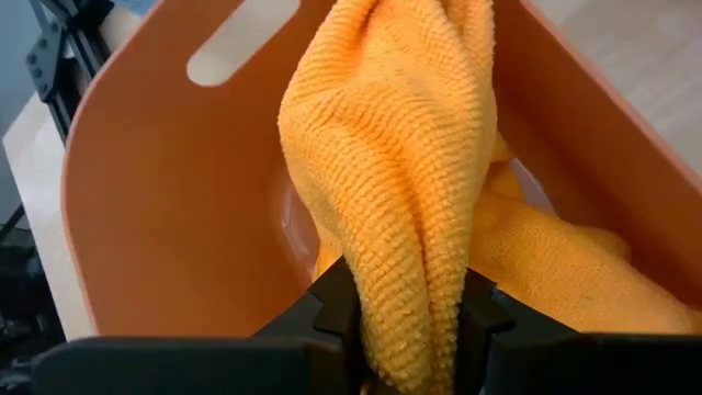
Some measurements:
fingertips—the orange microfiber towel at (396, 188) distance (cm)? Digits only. 4.0
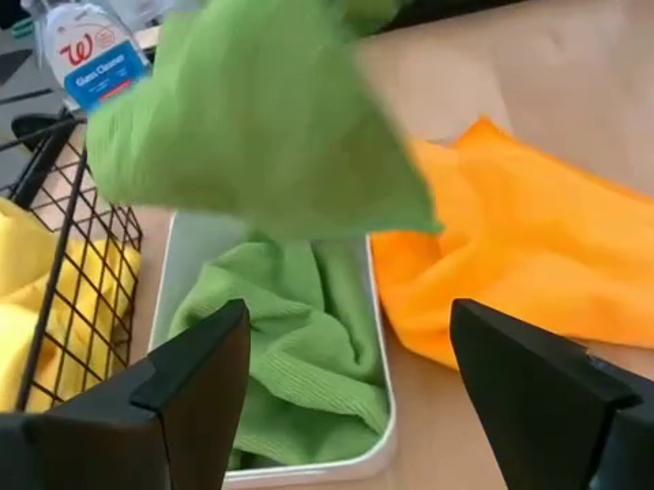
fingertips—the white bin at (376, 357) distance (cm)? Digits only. 16.1
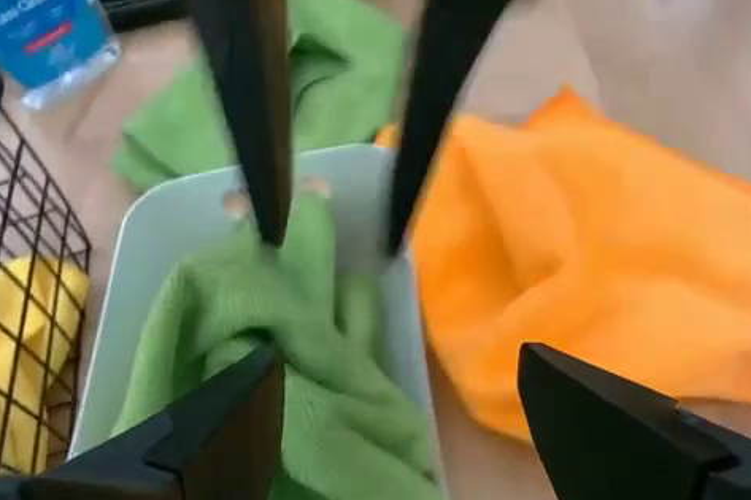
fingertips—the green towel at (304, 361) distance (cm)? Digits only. 8.1
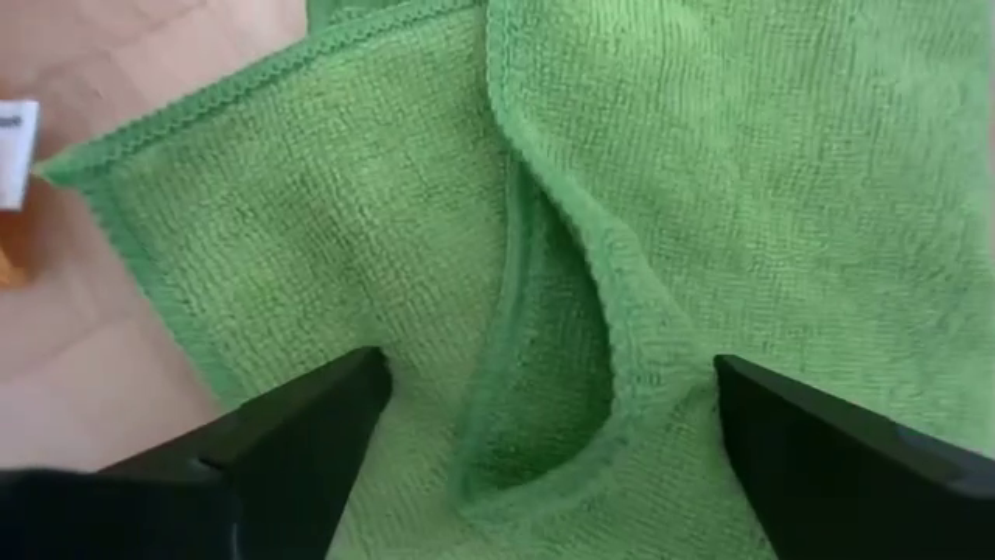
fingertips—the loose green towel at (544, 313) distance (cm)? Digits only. 1.4
